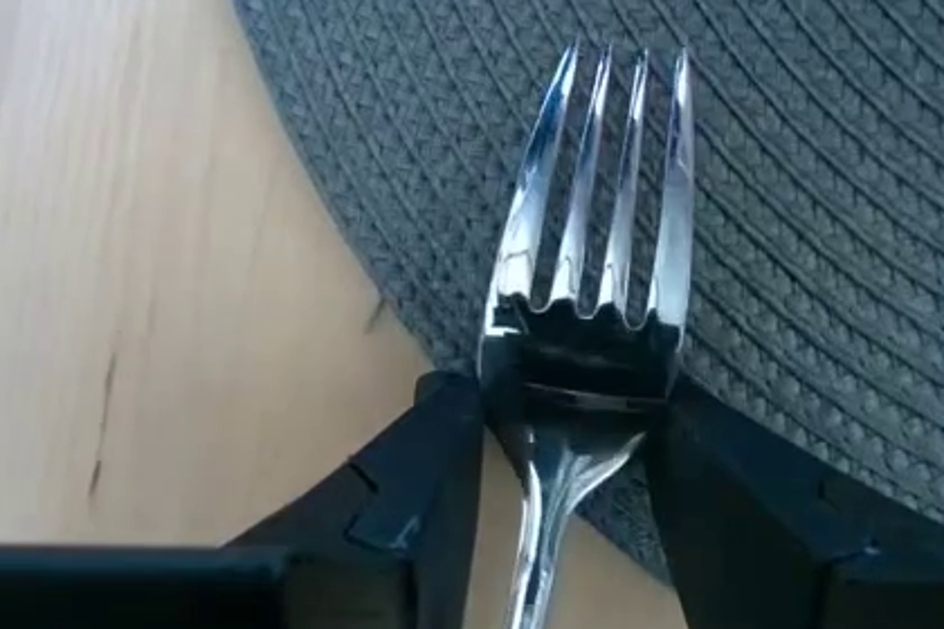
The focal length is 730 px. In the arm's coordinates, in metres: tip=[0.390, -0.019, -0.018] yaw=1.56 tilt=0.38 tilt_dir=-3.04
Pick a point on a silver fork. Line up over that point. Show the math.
Silver fork: at (574, 367)
Spot straight below the gripper: (541, 405)
Offset right in the picture: about 0.004 m
Offset up in the picture: about 0.007 m
Picture right, in the arm's axes = (cos(yaw), sin(yaw)) = (cos(1.56), sin(1.56)) = (0.011, 1.000)
Picture up, in the arm's axes = (-sin(yaw), cos(yaw)) = (-1.000, 0.011)
Move = offset right * picture right + offset up * picture up = 0.004 * (0.011, 1.000) + 0.007 * (-1.000, 0.011) = (-0.007, 0.004) m
New position = tip + move = (0.390, -0.019) + (-0.007, 0.004) = (0.383, -0.015) m
Distance to move = sqrt((-0.007)^2 + 0.004^2) = 0.008 m
Lined up before moving (within 0.02 m)? 0.008 < 0.02, so yes
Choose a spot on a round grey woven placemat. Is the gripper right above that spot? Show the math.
Round grey woven placemat: at (918, 160)
Spot straight below the gripper: (541, 405)
Offset right in the picture: about 0.051 m
Offset up in the picture: about 0.035 m
Picture right, in the arm's axes = (cos(yaw), sin(yaw)) = (cos(1.56), sin(1.56)) = (0.011, 1.000)
Picture up, in the arm's axes = (-sin(yaw), cos(yaw)) = (-1.000, 0.011)
Move = offset right * picture right + offset up * picture up = 0.051 * (0.011, 1.000) + 0.035 * (-1.000, 0.011) = (-0.034, 0.051) m
New position = tip + move = (0.390, -0.019) + (-0.034, 0.051) = (0.356, 0.032) m
Distance to move = sqrt((-0.034)^2 + 0.051^2) = 0.061 m
Lined up (within 0.02 m)? 0.061 >= 0.02, so no
